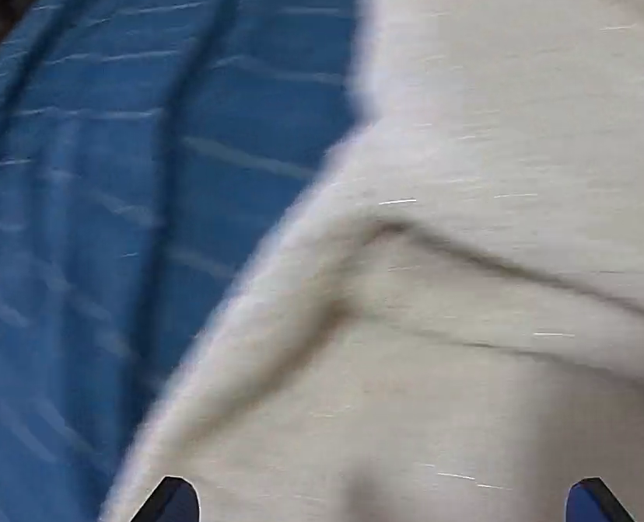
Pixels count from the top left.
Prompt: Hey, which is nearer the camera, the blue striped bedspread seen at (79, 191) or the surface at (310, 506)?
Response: the surface at (310, 506)

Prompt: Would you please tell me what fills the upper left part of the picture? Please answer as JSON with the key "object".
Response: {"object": "blue fabric with pale lines and dark folds"}

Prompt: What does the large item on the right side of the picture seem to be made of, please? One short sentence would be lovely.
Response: It seems to be made of a soft, cream-coloured fabric.

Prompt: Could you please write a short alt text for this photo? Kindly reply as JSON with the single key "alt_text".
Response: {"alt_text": "Blurry close-up of a creased cream cloth lying beside a blue fabric with pale lines, with two dark gripper tips at the bottom edge."}

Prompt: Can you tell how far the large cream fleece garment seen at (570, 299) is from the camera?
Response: approx. 0.164 metres

